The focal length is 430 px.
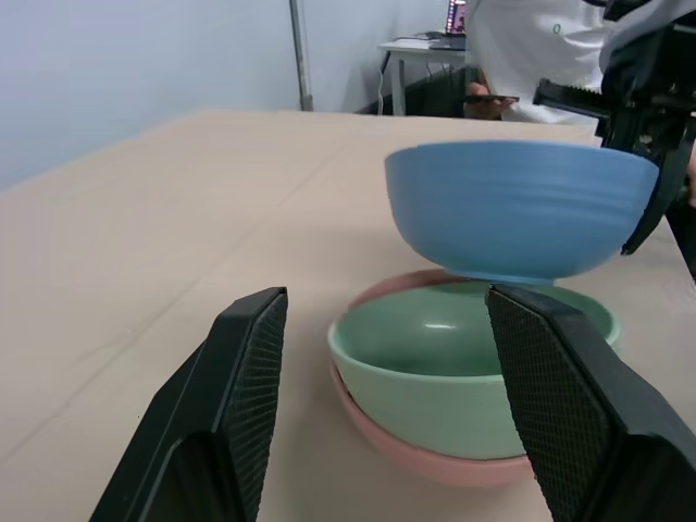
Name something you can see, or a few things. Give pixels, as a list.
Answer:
- small white table (419, 49)

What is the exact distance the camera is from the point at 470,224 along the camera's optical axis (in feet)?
0.659

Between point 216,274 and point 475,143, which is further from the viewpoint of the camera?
point 216,274

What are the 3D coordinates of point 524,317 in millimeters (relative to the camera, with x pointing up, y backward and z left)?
(-10, -82, -34)

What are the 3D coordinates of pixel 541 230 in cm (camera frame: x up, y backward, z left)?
(1.5, -19.1, -8.6)

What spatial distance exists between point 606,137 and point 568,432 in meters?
0.272

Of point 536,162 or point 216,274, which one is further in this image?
point 216,274

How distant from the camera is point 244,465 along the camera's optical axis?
6.5cm

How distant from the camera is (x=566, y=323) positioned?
73 millimetres

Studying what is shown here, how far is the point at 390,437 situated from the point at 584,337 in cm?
12.7

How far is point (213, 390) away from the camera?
63mm

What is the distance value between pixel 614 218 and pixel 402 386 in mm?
126

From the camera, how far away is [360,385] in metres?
0.178

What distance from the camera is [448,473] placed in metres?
0.170

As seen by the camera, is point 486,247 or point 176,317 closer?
point 486,247

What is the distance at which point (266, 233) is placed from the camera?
452 millimetres

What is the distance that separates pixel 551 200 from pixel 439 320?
105 mm

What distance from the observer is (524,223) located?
191 millimetres
